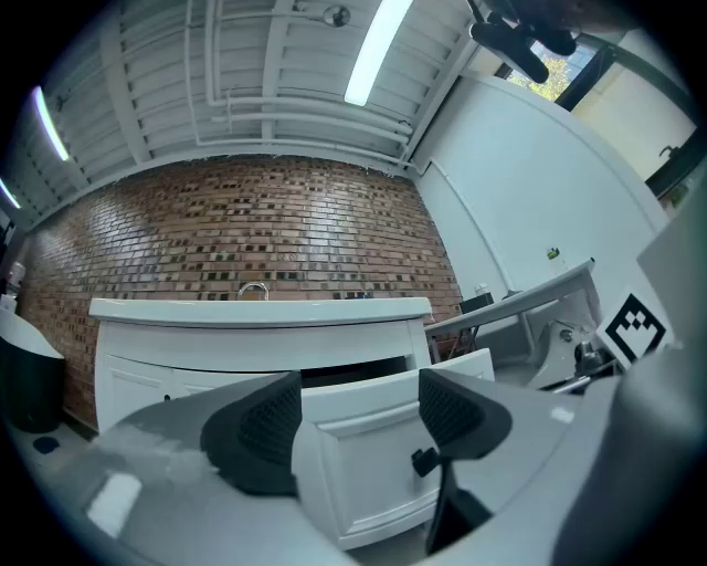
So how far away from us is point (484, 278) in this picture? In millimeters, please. 977 mm
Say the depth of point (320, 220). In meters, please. 1.075 m
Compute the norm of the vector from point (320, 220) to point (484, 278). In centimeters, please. 118.6 cm
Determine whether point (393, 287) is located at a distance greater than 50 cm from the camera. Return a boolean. true
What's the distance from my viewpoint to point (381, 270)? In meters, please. 1.034 m
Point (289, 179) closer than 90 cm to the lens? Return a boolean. false
